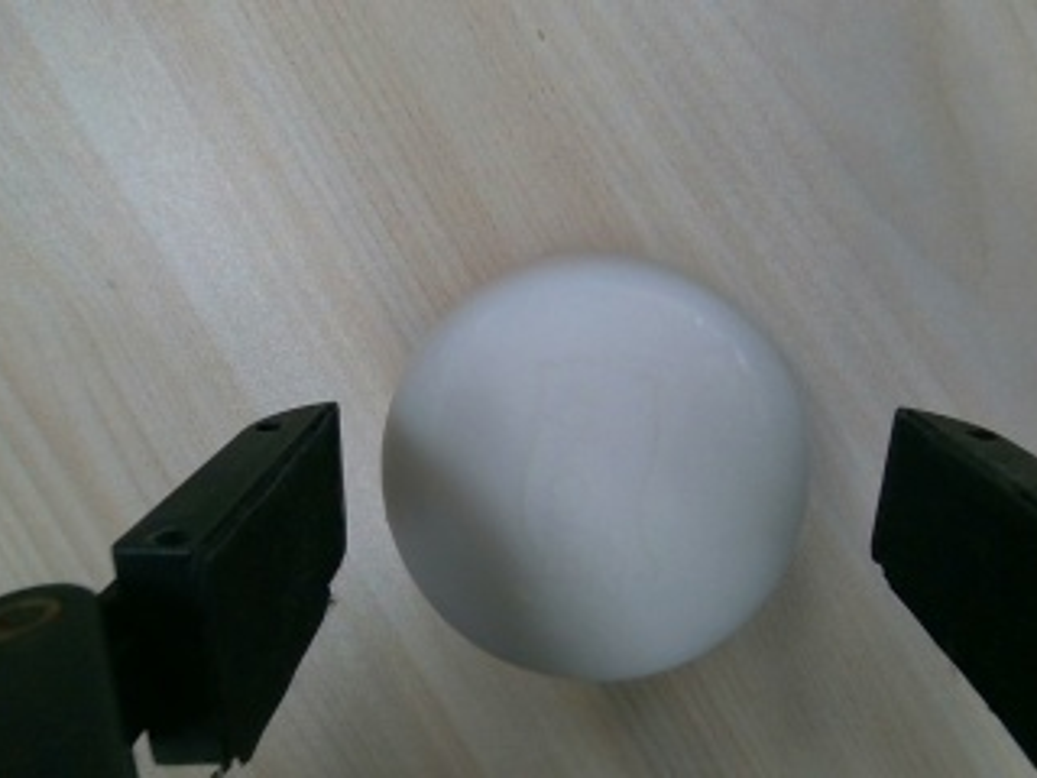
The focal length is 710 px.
In the real world, how wide is the round white soap bar @ [594, 461]?
A: 2.5 inches B: 4.9 inches
Answer:
A
